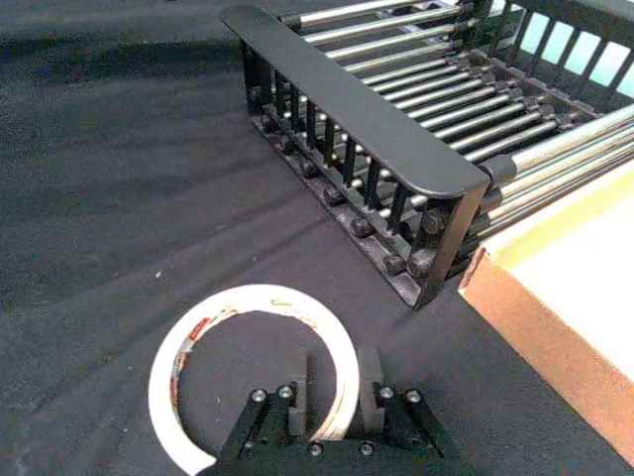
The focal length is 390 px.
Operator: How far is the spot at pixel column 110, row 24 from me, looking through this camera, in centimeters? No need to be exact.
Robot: 47 centimeters
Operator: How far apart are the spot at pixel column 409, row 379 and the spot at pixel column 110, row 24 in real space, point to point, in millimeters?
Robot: 528 millimeters
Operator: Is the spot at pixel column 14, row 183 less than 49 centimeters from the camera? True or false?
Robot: true
